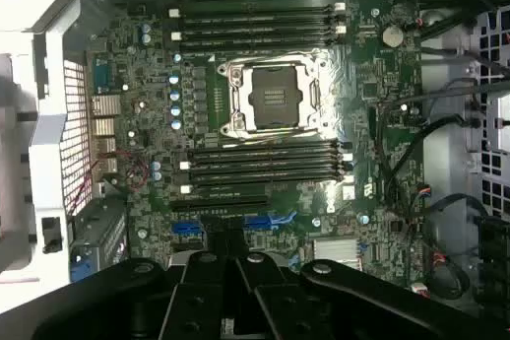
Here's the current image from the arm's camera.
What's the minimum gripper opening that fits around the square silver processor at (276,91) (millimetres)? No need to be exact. Around 96 mm.
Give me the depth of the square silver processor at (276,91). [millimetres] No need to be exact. Around 360 mm.
